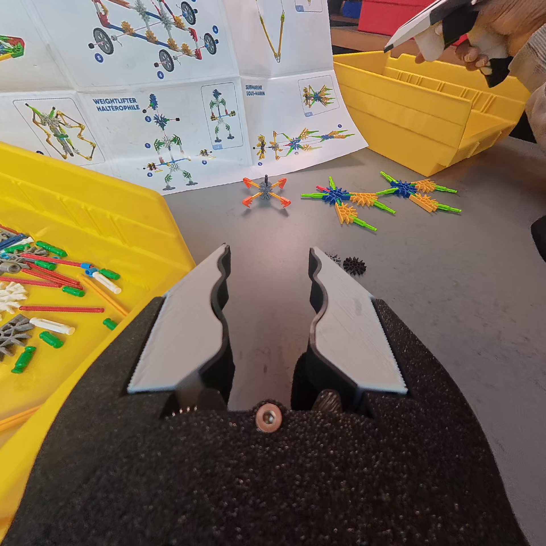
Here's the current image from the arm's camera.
Point (279,279) is at a depth of 22.5cm.
Relative to the camera, point (247,387) sits at a depth of 16.2cm.
Relative to the camera, point (209,412) sits at a depth of 5.3cm.
In camera coordinates, point (156,326) has a depth of 8.0cm.
From point (247,387) to point (503,408) it is 18.0cm.
